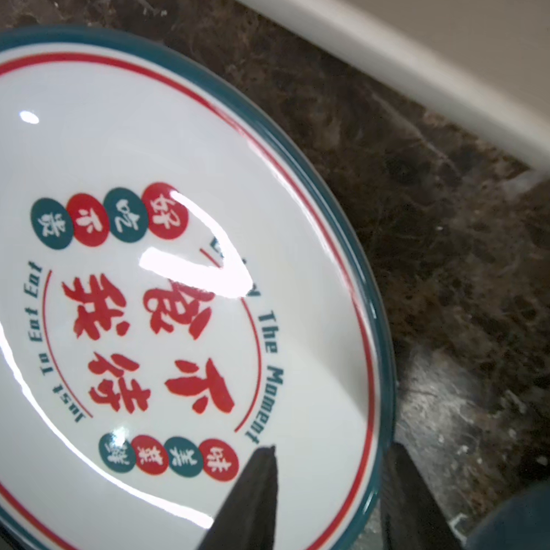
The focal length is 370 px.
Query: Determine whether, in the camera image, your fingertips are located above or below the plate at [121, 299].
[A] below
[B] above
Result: [A] below
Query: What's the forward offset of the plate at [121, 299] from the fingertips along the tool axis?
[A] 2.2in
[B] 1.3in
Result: [A] 2.2in
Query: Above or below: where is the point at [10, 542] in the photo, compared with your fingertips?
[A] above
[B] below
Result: [B] below
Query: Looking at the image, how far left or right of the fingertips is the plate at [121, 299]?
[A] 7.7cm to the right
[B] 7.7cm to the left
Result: [B] 7.7cm to the left
